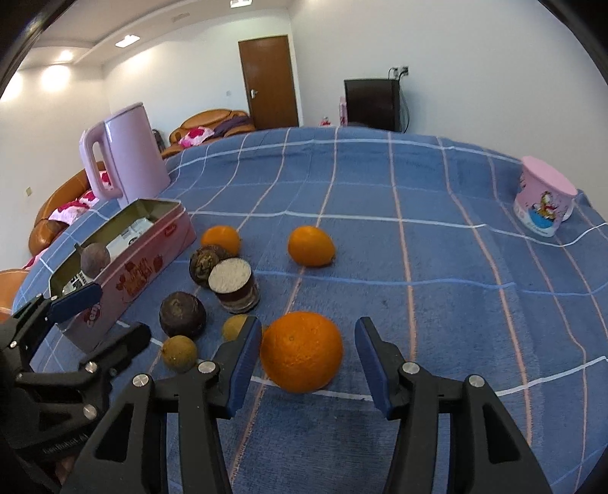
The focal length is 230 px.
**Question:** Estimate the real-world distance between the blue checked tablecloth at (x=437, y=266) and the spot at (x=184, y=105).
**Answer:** Approximately 4496 mm.

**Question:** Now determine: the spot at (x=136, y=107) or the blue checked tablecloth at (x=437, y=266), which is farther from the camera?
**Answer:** The spot at (x=136, y=107).

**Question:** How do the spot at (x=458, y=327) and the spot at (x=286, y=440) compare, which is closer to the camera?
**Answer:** The spot at (x=286, y=440).

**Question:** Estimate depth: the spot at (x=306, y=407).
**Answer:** Approximately 116 mm.

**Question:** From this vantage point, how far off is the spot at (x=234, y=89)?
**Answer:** Approximately 3103 mm.

